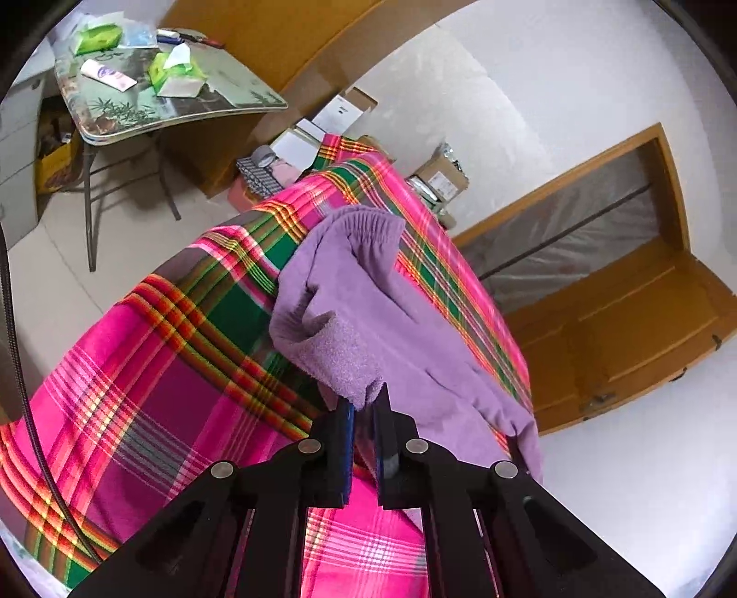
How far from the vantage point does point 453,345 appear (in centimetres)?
33.6

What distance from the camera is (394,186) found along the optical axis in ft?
1.656

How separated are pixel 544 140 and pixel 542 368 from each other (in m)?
1.133

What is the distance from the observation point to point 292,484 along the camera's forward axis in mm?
62

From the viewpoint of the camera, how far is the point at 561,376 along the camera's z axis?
1.101 meters

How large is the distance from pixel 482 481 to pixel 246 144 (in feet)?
3.791

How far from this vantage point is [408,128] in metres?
1.134

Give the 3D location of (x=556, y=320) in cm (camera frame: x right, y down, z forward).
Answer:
(112.7, 4.3, 141.5)

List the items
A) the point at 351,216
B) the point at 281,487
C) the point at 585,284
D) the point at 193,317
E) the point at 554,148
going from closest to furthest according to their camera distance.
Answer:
the point at 281,487
the point at 193,317
the point at 351,216
the point at 554,148
the point at 585,284

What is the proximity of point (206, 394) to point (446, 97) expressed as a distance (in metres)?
1.419

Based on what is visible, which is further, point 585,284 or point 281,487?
point 585,284

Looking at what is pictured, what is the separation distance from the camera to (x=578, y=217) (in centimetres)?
123.1

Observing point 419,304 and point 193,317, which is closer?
point 193,317

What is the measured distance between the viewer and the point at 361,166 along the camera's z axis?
425 mm

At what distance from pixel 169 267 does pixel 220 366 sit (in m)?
0.077

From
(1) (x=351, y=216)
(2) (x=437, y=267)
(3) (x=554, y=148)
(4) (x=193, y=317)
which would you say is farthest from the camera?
(3) (x=554, y=148)

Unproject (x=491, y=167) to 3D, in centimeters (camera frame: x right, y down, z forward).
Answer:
(58.7, -68.6, 111.4)

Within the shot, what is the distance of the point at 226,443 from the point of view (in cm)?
14.1

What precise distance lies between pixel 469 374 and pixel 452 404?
0.164 ft

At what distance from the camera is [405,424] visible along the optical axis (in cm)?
9.7

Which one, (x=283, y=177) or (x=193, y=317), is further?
(x=283, y=177)

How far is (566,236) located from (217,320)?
178.1 cm

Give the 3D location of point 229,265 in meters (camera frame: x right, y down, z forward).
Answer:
(-0.100, -0.035, 0.188)
